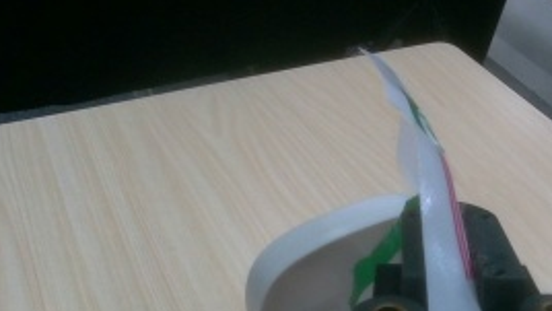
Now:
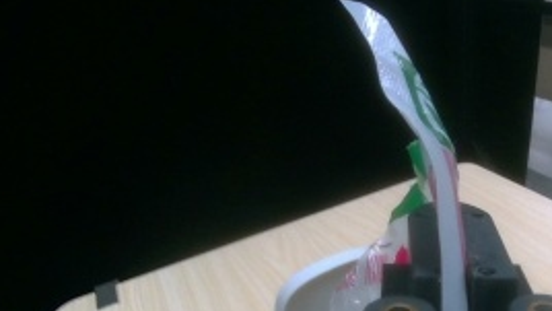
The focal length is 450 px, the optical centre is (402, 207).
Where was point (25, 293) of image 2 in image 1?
out of view
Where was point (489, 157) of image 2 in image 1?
[448, 33]
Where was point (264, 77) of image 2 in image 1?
out of view
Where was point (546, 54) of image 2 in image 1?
out of view
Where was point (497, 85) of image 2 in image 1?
out of view
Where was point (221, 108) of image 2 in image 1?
out of view
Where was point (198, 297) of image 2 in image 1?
[100, 167]
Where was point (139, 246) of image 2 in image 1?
[8, 67]
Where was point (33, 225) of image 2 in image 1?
out of view
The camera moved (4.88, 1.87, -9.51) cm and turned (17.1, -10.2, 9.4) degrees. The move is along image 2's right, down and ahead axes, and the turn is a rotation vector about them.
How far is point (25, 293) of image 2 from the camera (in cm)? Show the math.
Same point in image 1: out of view, so can't triangulate
Depth ~ 74.4 cm
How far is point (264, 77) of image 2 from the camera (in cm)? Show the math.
Same point in image 1: out of view, so can't triangulate
Depth ~ 82.6 cm
